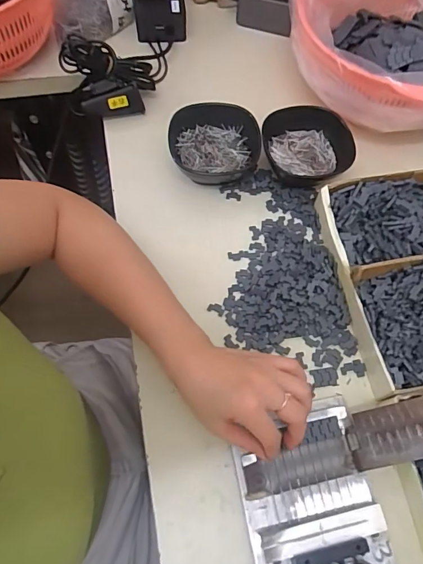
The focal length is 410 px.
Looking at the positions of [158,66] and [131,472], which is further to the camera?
[158,66]

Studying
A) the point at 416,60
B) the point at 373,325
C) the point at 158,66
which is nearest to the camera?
the point at 373,325

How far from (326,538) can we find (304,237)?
0.994 ft

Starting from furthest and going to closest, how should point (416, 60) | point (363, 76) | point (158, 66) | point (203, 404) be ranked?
point (158, 66)
point (416, 60)
point (363, 76)
point (203, 404)

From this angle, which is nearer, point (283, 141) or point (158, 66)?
point (283, 141)

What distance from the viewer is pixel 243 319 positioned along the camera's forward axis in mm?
438

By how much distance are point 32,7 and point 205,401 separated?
0.52m

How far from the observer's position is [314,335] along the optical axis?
0.43m

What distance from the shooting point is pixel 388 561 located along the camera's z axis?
34.3 cm

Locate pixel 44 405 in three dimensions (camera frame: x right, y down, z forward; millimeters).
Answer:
(-129, 96, 321)

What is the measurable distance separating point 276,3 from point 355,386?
541 mm

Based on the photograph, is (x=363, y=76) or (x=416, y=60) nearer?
(x=363, y=76)

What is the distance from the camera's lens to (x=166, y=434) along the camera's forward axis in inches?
15.46

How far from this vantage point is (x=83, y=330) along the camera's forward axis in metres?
0.63

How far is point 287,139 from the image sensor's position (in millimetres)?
520

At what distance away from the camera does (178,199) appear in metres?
0.51

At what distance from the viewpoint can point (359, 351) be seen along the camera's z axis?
43.1 cm

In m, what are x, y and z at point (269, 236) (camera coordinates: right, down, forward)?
(0.069, -0.053, 0.482)

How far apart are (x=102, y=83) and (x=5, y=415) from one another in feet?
1.36

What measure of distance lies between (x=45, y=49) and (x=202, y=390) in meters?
0.54

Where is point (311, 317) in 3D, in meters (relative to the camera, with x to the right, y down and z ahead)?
(0.108, 0.038, 0.437)

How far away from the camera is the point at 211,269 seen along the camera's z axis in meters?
0.47
